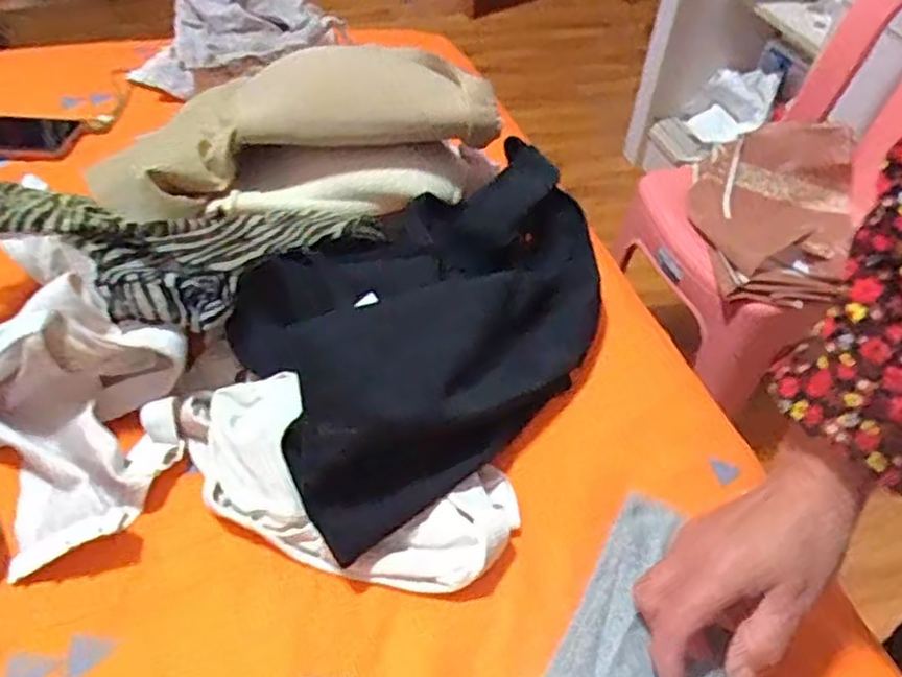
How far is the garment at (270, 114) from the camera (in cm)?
64.5
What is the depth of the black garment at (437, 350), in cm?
52.7
